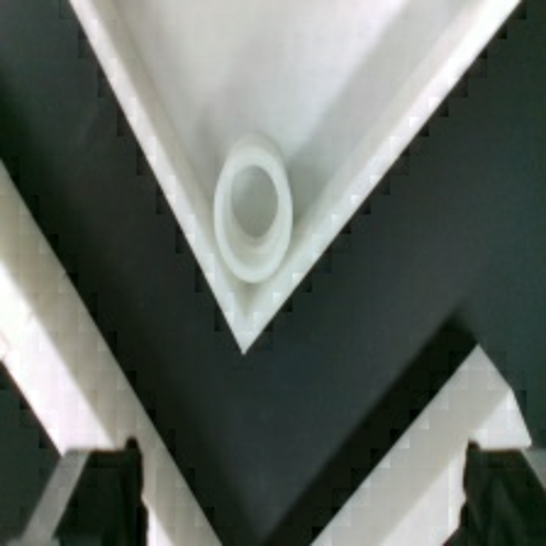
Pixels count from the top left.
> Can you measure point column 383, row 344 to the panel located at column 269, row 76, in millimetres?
97mm
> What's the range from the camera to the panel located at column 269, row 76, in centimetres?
17.6cm
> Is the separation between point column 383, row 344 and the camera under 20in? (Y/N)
Y
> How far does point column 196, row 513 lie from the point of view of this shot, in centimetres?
19.8cm
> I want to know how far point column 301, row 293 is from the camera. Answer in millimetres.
195mm
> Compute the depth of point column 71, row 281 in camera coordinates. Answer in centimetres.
18.9cm
